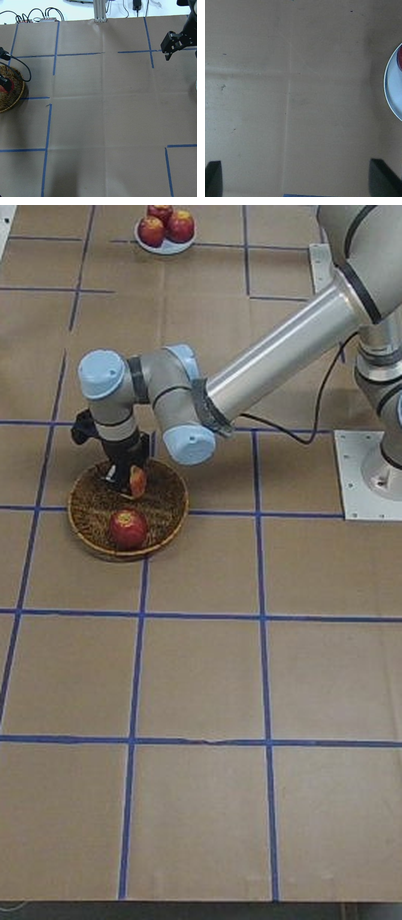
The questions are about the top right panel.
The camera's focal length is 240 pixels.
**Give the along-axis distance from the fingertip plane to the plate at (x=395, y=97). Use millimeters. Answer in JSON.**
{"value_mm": 275}

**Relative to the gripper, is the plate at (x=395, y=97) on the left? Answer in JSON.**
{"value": false}

